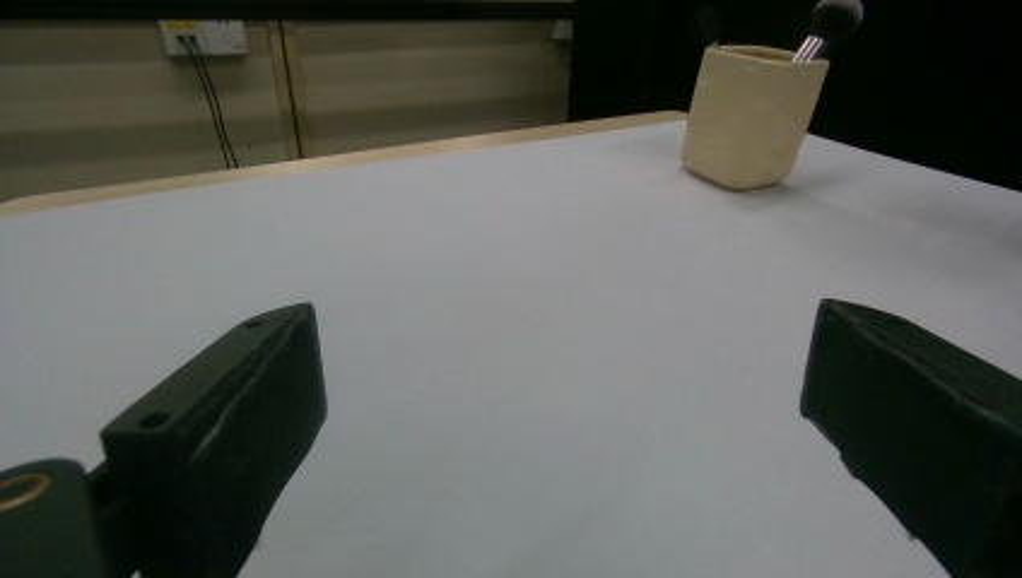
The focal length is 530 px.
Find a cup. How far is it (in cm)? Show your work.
Pixel: (758, 90)
Edge pixels: (693, 102), (802, 132)
Apparent size = √((802 − 693)² + (132 − 102)²) = 113 px
Physical size ≈ 9.5 cm
Depth = focal length × physical size ÷ apparent size = 530 × 9.5 ÷ 113 = 44.6 cm
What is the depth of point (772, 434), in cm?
22.3
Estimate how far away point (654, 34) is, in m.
1.284
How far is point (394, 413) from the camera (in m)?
0.220
